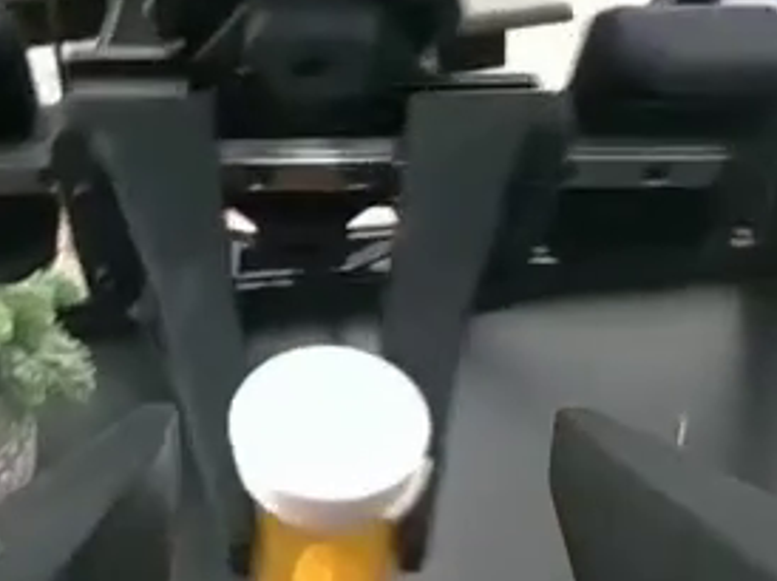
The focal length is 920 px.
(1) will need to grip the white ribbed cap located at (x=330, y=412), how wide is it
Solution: around 2.6 cm
